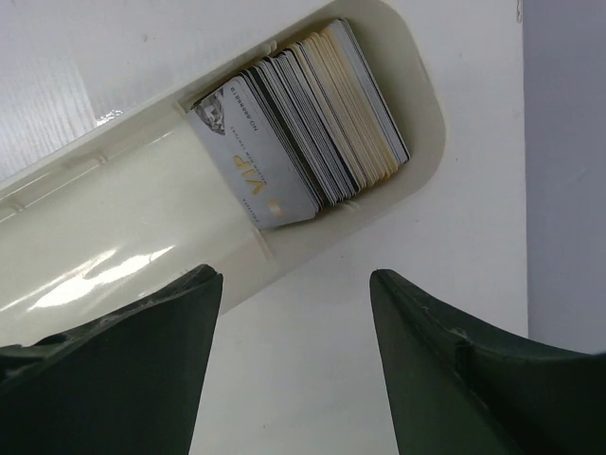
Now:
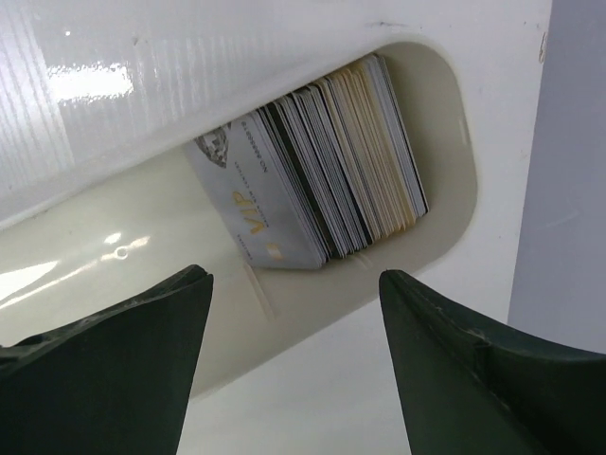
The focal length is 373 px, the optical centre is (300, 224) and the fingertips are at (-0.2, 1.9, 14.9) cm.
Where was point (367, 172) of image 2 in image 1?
[347, 126]
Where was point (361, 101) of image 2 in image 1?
[332, 62]
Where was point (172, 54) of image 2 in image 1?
[176, 45]
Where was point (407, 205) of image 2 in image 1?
[388, 153]
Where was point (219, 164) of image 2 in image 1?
[219, 132]
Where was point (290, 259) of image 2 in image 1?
[288, 213]
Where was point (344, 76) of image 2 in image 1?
[313, 39]
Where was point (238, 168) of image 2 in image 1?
[234, 132]
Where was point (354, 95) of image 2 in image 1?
[325, 56]
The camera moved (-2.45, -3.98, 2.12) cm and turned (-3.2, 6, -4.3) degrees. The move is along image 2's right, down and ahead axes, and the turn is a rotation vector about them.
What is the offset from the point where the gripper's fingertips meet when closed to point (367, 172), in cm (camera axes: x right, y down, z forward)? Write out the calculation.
Match in image 1: (347, 126)
Lens distortion: small
Without the rotation = (347, 126) rotated by (3.2, -6, 4.3) degrees = (316, 107)
Shift in y = 107 - 172 = -65 px
Pixels from centre = 107 - 224 = -117 px
Depth = (focal length * move down - pixels from centre * move ahead) / shift = (373 * (-3.98) - (-117) * 2.12) / (-65) = (-1484.54 - (-248.04)) / (-65) = -1236.5 / (-65) = 19.0 cm
Right of the camera = (x - centre x) * depth / focal length = (367 - 300) * 19.0 / 373 = 3.4 cm
Down from the camera = (y - centre y) * depth / focal length = (172 - 224) * 19.0 / 373 = -2.6 cm
From the fingertips = (right, down, depth) - fingertips = (3.4, -2.6, 19.0) - (-0.2, 1.9, 14.9) = (3.6, -4.5, 4.1) cm
Between the fingers? no
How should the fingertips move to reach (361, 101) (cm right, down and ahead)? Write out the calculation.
Match in image 1: (332, 62)
Lens distortion: small
Without the rotation = (332, 62) rotated by (3.2, -6, 4.3) degrees = (306, 39)
Shift in y = 39 - 101 = -62 px
Pixels from centre = 39 - 224 = -185 px
Depth = (focal length * move down - pixels from centre * move ahead) / shift = (373 * (-3.98) - (-185) * 2.12) / (-62) = (-1484.54 - (-392.2)) / (-62) = -1092.34 / (-62) = 17.6 cm
Right of the camera = (x - centre x) * depth / focal length = (361 - 300) * 17.6 / 373 = 2.9 cm
Down from the camera = (y - centre y) * depth / focal length = (101 - 224) * 17.6 / 373 = -5.8 cm
From the fingertips = (right, down, depth) - fingertips = (2.9, -5.8, 17.6) - (-0.2, 1.9, 14.9) = (3.1, -7.7, 2.7) cm
Between the fingers? no
